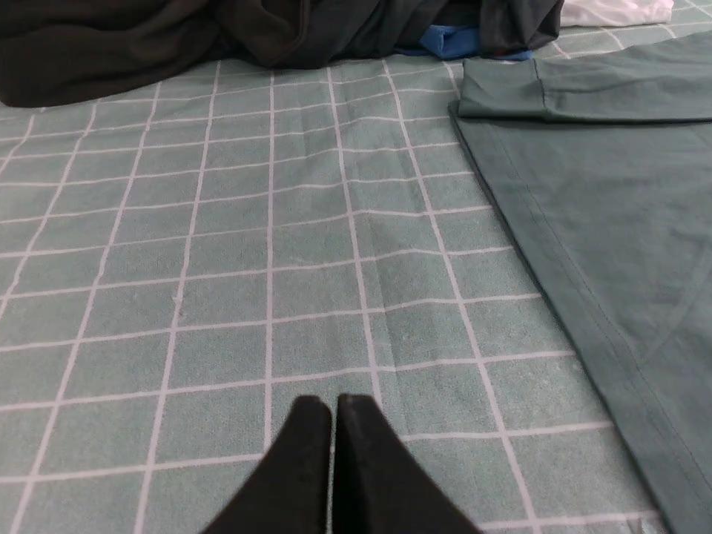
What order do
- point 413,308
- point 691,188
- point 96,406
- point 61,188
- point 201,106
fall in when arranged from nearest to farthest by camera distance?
1. point 96,406
2. point 413,308
3. point 691,188
4. point 61,188
5. point 201,106

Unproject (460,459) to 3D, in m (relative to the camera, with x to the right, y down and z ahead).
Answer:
(0.040, 0.074, 0.259)

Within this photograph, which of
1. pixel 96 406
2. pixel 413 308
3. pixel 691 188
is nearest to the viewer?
pixel 96 406

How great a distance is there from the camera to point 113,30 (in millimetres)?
534

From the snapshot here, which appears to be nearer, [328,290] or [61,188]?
[328,290]

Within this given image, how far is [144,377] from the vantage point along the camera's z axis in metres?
0.301

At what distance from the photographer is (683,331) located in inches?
12.03

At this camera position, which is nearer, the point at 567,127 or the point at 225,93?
the point at 567,127

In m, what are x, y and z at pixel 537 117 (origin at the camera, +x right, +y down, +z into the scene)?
(0.122, -0.101, 0.463)

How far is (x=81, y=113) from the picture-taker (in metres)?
0.529

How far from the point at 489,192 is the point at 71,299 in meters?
0.244

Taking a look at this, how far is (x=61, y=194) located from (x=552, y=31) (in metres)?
0.405

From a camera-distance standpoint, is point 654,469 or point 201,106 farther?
point 201,106

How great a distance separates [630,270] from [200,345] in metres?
0.214

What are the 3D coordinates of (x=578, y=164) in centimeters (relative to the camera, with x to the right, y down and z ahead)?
(13.5, -6.3, 41.9)

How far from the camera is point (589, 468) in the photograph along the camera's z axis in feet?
0.834

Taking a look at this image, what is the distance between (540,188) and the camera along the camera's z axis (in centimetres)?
39.9

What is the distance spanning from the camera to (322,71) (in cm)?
56.2

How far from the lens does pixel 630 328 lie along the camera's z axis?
0.309 m

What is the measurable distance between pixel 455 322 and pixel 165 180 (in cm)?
22.7

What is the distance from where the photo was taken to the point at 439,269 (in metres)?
0.351

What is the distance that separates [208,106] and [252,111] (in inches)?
1.58

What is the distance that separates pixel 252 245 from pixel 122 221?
90 mm
